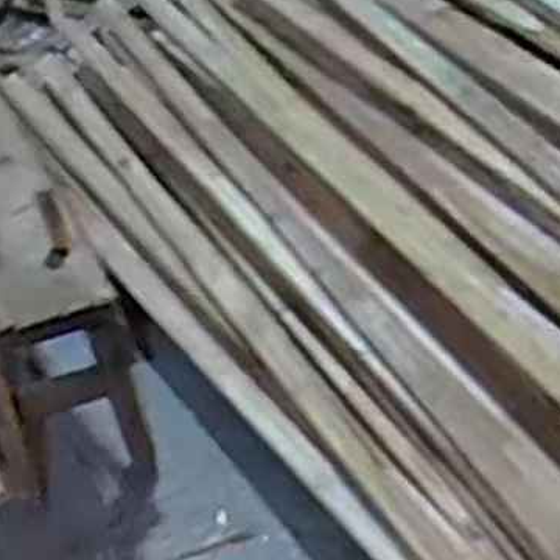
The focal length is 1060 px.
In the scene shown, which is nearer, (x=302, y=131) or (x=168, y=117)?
(x=302, y=131)

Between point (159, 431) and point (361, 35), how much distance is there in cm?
83.2

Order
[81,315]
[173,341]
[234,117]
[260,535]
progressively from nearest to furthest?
1. [81,315]
2. [260,535]
3. [173,341]
4. [234,117]

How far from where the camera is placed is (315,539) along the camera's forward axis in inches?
59.88

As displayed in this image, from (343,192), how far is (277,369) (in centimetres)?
31.9

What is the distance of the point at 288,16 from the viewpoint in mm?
2009

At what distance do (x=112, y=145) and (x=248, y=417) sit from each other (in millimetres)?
716

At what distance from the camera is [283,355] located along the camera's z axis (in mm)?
1632

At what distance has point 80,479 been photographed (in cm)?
162.7

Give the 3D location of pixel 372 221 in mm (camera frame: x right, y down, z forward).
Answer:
(142, -90, 1666)

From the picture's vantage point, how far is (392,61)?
73.40 inches

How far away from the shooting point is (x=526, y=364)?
1457 mm

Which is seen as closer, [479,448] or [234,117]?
[479,448]

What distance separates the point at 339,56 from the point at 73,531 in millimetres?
954

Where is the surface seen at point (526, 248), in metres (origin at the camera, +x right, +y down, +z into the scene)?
(0.353, -0.045, 1.566)

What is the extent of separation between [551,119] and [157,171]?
0.70m

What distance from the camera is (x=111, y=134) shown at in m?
2.10

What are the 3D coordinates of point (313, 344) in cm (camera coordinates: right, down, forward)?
(5.0, 9.8, 161.2)

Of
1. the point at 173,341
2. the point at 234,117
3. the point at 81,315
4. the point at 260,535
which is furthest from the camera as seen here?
the point at 234,117

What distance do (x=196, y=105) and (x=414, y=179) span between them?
54.4cm

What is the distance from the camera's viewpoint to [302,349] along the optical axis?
1622 millimetres

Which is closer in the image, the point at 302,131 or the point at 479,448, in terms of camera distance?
the point at 479,448

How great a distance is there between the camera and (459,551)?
134.1 centimetres
